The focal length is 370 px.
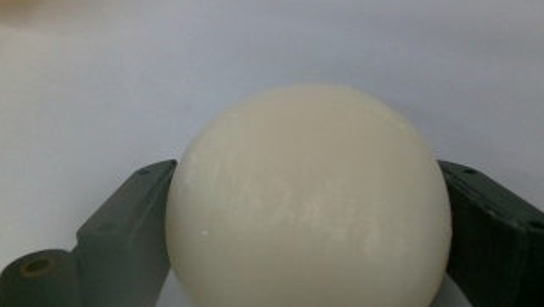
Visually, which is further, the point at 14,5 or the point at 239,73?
the point at 14,5

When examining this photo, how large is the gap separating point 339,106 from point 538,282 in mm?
50

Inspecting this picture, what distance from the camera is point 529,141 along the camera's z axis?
115 millimetres

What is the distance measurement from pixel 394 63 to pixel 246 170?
0.084 m

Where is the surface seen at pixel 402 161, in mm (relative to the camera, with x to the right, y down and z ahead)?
(27, 2, 77)

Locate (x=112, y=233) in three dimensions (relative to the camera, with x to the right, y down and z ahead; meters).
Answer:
(-0.029, 0.014, 0.065)

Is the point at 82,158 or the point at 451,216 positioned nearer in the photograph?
the point at 451,216

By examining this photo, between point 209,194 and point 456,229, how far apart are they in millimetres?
56

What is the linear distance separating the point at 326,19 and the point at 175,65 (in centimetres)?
6.3

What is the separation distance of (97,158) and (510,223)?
5.07 inches

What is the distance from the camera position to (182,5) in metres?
0.161

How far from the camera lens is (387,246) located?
6.9 cm

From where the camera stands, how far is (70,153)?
0.454 ft

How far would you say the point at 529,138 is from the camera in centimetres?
11.5

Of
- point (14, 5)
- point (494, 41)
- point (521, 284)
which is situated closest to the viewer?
point (521, 284)

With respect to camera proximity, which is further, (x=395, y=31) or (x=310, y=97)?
(x=395, y=31)

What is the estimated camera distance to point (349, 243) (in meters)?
0.068

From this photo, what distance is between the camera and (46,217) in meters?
0.129

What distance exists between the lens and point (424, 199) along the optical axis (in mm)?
75

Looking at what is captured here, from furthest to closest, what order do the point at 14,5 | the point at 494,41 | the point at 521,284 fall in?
the point at 14,5, the point at 494,41, the point at 521,284

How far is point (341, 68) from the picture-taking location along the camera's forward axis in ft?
0.445

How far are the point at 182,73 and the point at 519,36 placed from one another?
0.408ft

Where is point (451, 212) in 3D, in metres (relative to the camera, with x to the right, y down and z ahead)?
(0.041, 0.014, 0.084)
